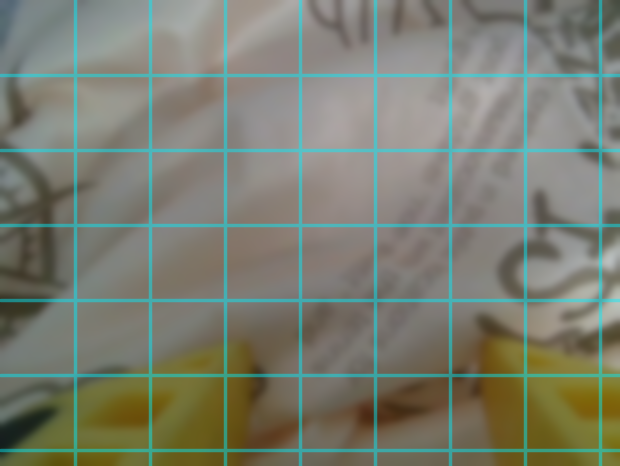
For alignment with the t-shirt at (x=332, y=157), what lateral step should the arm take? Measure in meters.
Roughly 0.008 metres to the left.
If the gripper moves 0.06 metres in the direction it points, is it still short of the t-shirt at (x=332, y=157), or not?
No.
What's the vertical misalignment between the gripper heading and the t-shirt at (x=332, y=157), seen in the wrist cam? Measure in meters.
You need 0.038 metres up.
